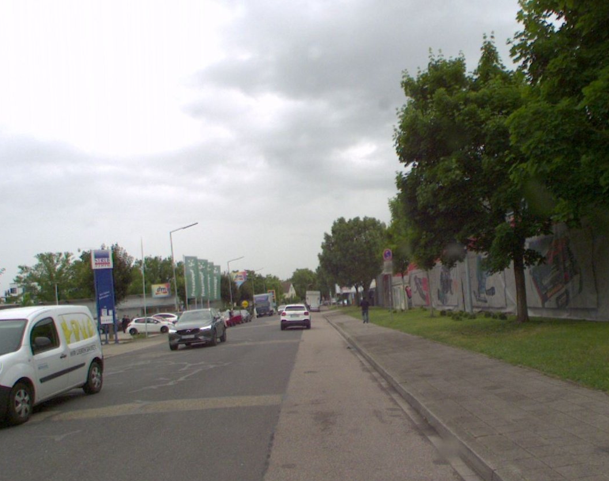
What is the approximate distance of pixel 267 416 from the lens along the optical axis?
23.9 feet

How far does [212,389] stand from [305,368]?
3.09 meters

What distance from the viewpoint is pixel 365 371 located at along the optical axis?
1211 centimetres

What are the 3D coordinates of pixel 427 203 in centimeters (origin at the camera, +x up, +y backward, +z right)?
(107, -1672, 372)

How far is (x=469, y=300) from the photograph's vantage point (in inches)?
1082

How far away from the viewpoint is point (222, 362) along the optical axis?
50.9 feet

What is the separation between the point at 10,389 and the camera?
8.27 metres

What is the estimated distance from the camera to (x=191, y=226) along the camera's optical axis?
47800 mm

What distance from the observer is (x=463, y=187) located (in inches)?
641

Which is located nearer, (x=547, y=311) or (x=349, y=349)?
(x=349, y=349)

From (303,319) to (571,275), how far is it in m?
17.2

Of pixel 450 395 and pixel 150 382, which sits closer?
pixel 450 395

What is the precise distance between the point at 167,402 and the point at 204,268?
1958 inches

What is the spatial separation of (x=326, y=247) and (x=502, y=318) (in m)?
41.6

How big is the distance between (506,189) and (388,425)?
9950 millimetres

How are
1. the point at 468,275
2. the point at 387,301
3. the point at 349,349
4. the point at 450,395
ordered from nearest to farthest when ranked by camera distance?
the point at 450,395 → the point at 349,349 → the point at 468,275 → the point at 387,301

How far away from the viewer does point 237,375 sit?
12069 millimetres

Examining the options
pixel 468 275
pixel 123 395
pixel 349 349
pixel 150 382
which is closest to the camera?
pixel 123 395

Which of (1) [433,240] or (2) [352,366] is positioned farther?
(1) [433,240]

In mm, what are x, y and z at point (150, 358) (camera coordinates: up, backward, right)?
(-4236, -20195, -5492)

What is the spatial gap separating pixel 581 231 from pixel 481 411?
1319cm

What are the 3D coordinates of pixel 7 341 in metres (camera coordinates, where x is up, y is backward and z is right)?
(-1.81, -10.18, -5.26)

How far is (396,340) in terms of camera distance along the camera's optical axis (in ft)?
58.6
